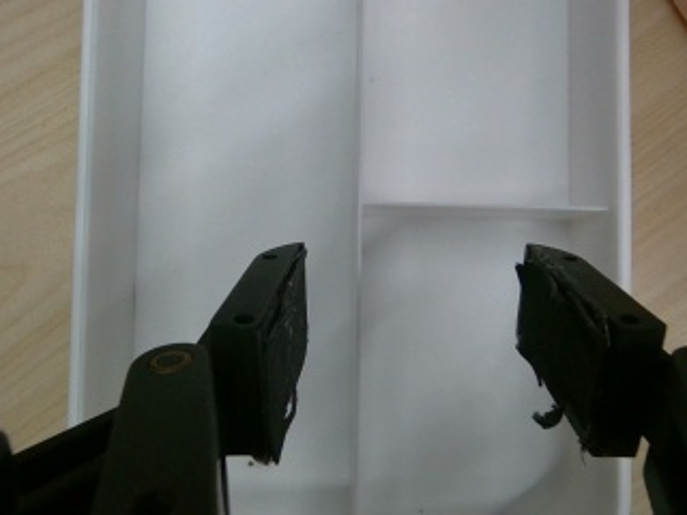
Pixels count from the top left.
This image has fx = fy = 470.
Of the two, the white tray at (117, 162) and the spot at (258, 378), which one is farther back?
the white tray at (117, 162)
In this photo, does the spot at (338, 80) lie less than 30cm from the point the shot was taken from? Return a boolean.
true
Does the spot at (316, 99) appear deeper in the image than the spot at (282, 415)? Return a boolean.
true
